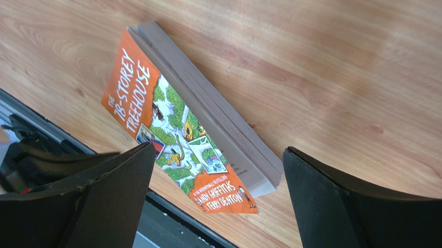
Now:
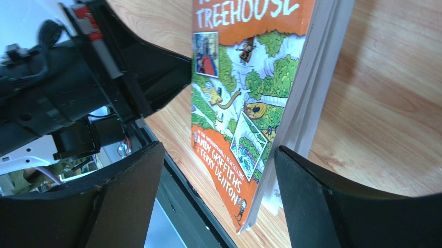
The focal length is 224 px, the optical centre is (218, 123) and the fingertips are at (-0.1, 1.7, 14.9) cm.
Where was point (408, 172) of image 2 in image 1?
[291, 120]
